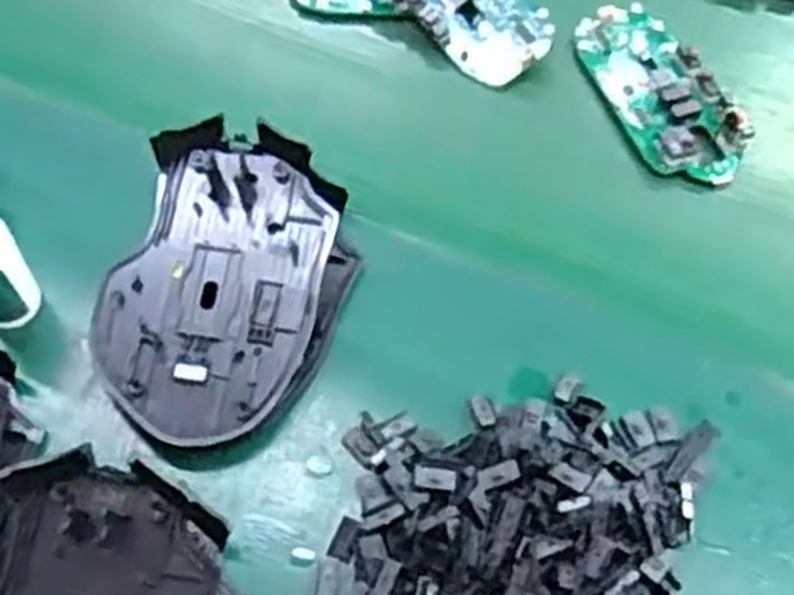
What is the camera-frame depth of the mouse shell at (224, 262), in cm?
37.6
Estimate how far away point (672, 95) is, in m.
0.446
